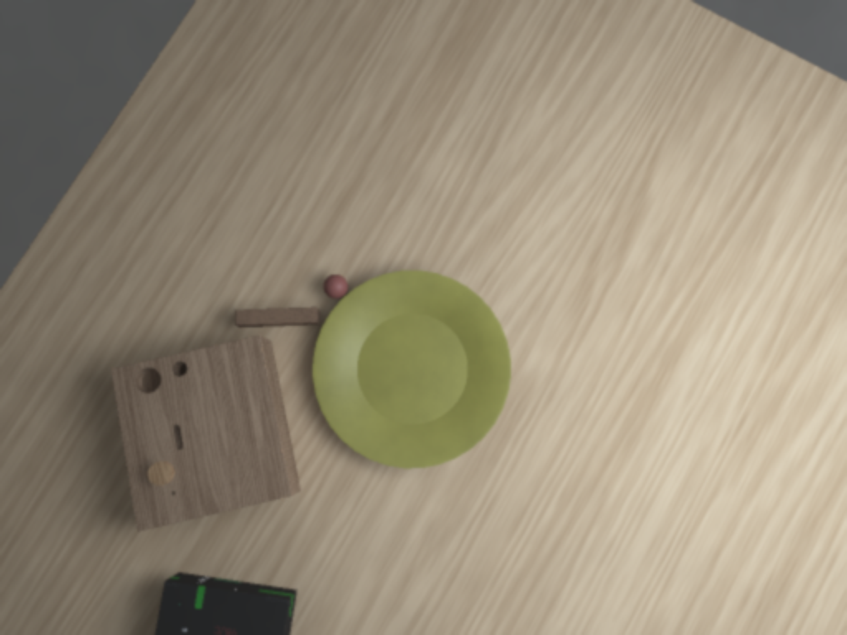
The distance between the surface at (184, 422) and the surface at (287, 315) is 14.4 cm.
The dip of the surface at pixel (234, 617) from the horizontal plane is 0 deg.
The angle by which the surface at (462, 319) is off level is 21 deg.
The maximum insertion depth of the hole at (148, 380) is 1.5 cm.
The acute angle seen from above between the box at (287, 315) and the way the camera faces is 90 deg.
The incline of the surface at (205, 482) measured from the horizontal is 0 deg.
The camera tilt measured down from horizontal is 82 deg.
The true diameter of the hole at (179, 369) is 1.5 cm.
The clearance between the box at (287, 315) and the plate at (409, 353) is 0.7 cm.
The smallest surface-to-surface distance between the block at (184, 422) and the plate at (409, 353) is 3.7 cm.
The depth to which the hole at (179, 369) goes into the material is 1.9 cm.
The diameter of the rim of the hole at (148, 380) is 2.5 cm.
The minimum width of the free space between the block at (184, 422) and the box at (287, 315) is 1.5 cm.
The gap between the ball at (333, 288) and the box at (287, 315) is 1.6 cm.
